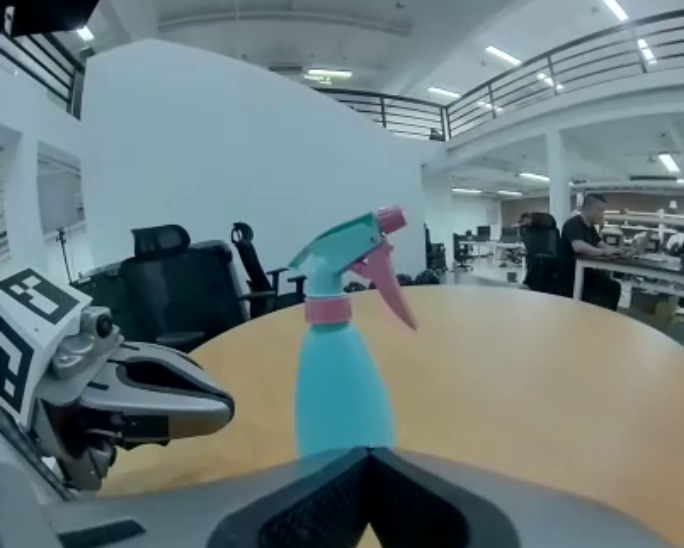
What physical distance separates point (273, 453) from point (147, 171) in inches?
113.36

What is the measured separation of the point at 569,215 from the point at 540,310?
3.258 m

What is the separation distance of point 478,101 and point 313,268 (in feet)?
17.851

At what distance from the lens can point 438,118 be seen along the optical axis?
452.7cm

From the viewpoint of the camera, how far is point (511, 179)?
4.654 metres

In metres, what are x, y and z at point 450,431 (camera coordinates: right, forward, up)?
(0.105, 0.205, -0.151)

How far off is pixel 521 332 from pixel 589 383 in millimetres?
183

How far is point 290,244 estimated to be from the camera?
263.7cm

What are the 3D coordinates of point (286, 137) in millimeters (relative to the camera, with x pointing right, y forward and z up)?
(-581, 2609, 1437)

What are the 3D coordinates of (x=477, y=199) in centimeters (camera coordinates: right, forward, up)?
(291.4, 523.6, 172.1)

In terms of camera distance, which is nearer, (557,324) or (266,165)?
(557,324)

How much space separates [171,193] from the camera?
87.67 inches

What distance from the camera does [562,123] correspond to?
2.347 meters

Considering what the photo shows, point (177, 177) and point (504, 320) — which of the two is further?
point (177, 177)

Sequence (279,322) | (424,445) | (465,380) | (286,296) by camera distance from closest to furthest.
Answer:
(424,445)
(465,380)
(279,322)
(286,296)

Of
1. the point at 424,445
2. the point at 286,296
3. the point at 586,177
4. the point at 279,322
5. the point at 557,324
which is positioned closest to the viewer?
the point at 424,445

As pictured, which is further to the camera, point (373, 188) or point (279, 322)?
point (373, 188)

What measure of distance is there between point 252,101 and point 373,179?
155.0 centimetres

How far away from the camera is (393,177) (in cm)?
309.3

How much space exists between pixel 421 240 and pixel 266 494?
338.6 cm

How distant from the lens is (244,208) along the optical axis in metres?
2.472

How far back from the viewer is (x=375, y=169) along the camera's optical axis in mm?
2994

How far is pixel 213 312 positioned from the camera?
1.624 meters
